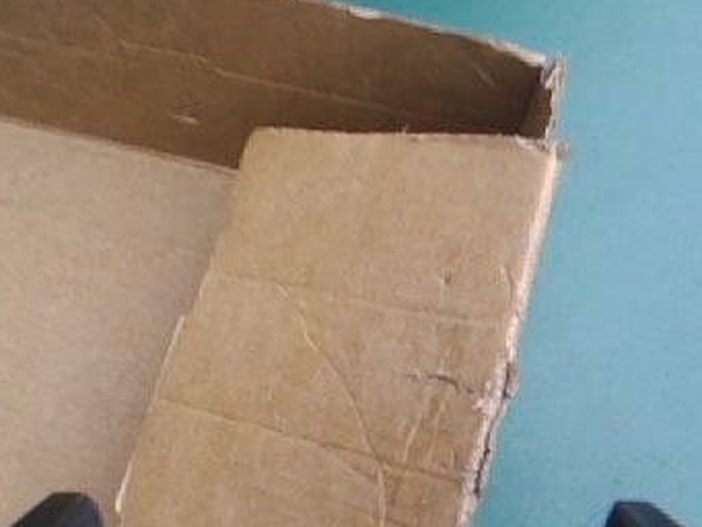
- measured depth of pixel (36,27): 287 mm
- measured depth of pixel (645,155): 350 mm
- measured depth of pixel (9,342): 328 mm
